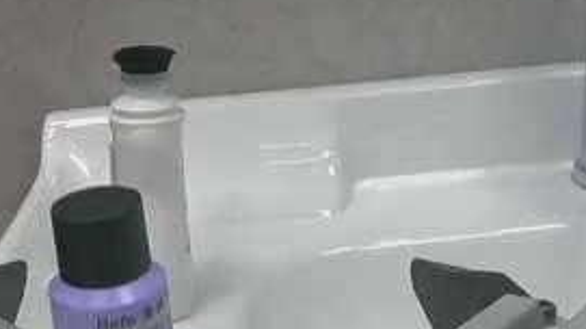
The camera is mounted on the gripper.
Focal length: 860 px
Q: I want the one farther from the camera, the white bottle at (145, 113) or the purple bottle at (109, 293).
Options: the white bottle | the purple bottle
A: the white bottle
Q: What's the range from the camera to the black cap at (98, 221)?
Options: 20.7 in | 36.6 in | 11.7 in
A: 11.7 in
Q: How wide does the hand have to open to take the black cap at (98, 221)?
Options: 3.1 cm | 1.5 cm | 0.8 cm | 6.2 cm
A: 3.1 cm
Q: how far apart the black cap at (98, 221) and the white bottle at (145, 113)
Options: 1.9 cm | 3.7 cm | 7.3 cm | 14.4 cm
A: 14.4 cm
